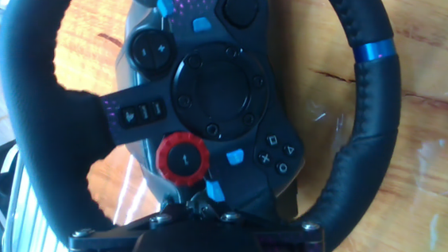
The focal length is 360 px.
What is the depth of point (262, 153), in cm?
25.0
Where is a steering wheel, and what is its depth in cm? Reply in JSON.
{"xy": [59, 121], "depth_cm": 20.1}
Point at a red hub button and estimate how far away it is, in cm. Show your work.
Location: (183, 152)
Edge pixels: (183, 132), (183, 185)
Size in pixels = 185 − 132 = 53 px
Actual size ≈ 3.4 cm
Distance = focal length × actual size ÷ size in pixels = 360 × 3.4 ÷ 53 = 23.1 cm
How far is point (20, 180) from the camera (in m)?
0.750
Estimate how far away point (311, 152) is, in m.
0.376
